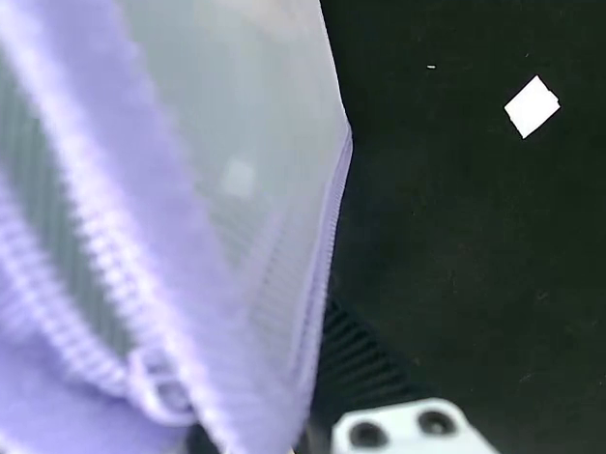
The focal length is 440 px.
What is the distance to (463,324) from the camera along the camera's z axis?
270mm

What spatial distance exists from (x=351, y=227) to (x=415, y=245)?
0.128ft

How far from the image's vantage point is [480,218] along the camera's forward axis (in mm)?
252

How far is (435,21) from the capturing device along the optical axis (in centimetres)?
22.3

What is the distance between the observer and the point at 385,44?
0.741ft

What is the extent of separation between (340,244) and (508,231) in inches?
3.80

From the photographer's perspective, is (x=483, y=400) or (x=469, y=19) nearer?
(x=469, y=19)

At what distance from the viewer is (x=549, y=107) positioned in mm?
236

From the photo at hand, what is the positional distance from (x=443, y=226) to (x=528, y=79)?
0.290 ft

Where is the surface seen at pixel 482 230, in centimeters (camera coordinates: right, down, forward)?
(10.3, 0.2, 25.4)

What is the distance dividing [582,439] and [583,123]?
0.688ft

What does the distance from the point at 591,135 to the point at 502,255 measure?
3.13 inches

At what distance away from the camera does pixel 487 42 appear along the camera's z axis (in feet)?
0.742

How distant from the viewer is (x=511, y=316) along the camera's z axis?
269 millimetres

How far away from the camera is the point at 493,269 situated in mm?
261

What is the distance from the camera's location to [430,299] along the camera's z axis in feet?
0.874

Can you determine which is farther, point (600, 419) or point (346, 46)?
point (600, 419)

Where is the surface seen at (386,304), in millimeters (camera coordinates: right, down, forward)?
(50, 47, 267)

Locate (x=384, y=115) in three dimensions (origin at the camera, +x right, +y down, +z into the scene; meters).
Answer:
(0.044, -0.060, 0.236)
